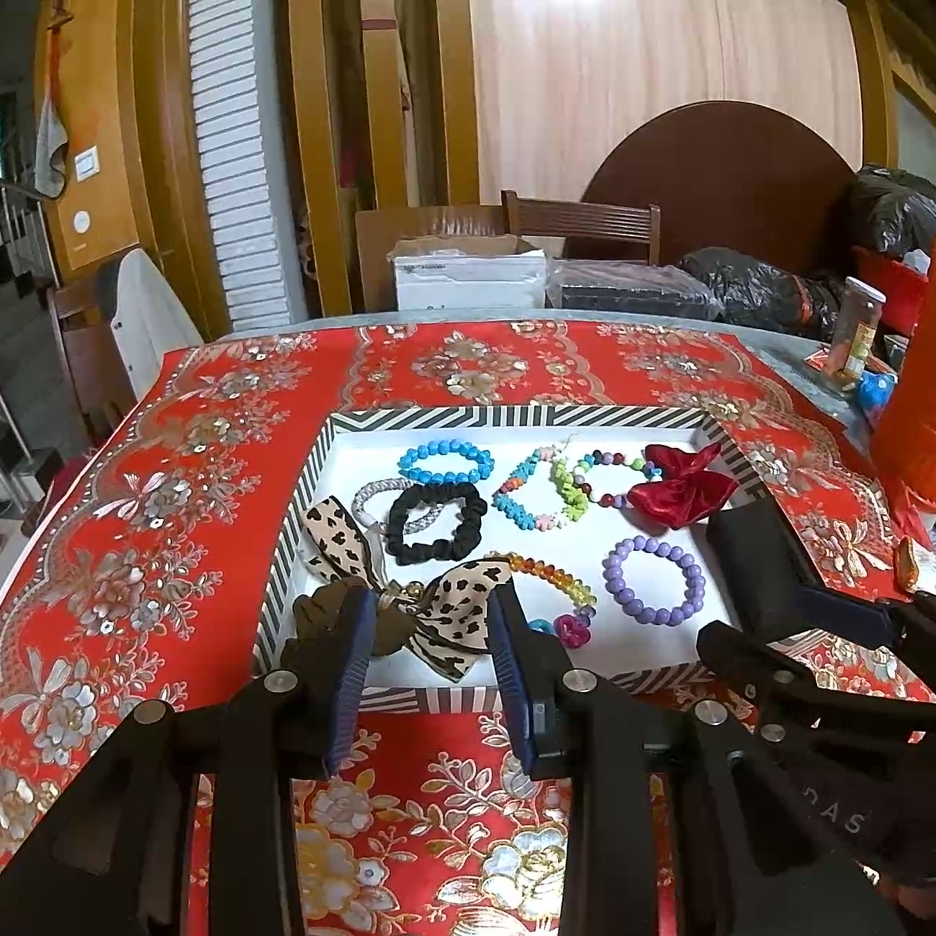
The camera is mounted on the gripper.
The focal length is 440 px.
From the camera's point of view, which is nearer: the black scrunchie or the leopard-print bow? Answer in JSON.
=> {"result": "leopard-print bow"}
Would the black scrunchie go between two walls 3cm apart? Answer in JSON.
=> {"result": false}
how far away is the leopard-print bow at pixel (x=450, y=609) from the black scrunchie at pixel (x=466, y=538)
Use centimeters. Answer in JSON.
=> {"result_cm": 6.9}
